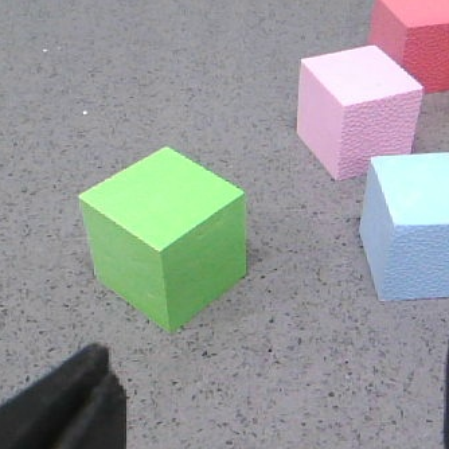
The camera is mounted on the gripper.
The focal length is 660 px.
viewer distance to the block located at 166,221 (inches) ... 13
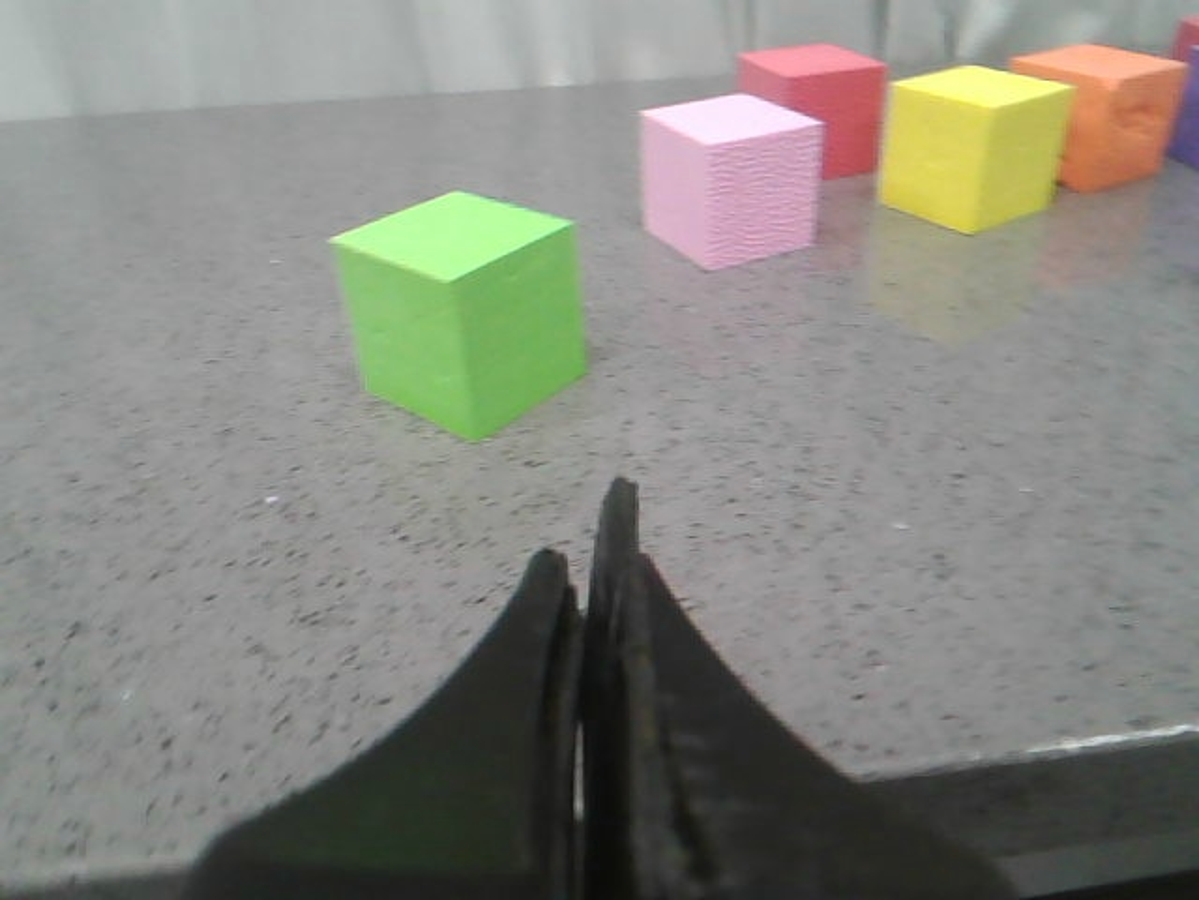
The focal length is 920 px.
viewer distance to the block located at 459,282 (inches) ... 11
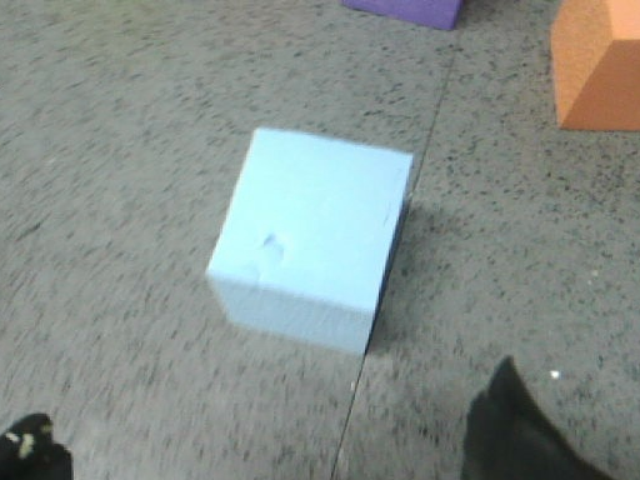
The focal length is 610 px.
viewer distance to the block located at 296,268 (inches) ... 8
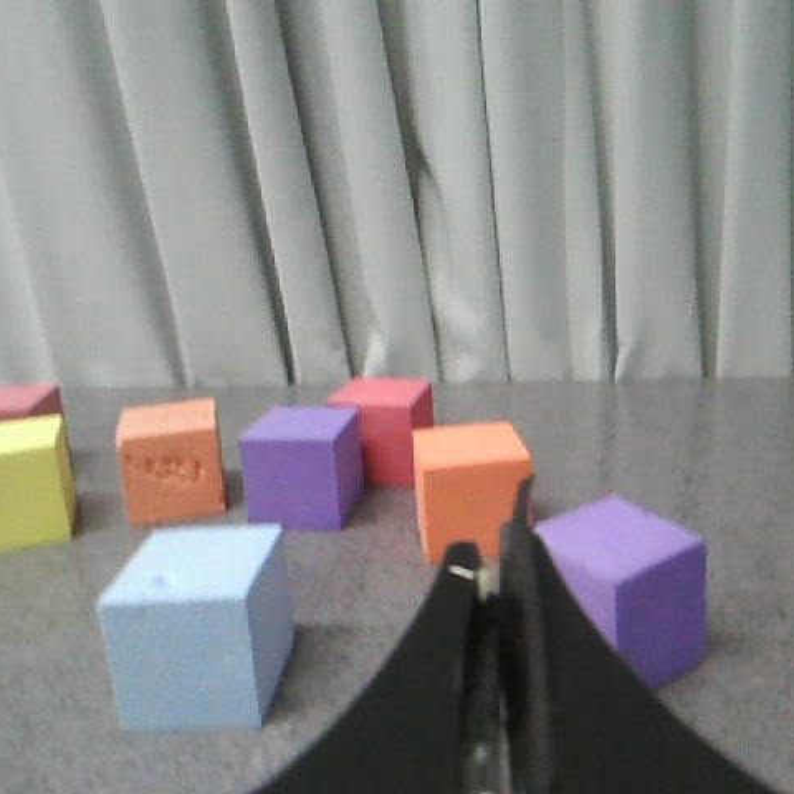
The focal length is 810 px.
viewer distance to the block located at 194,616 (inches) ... 13
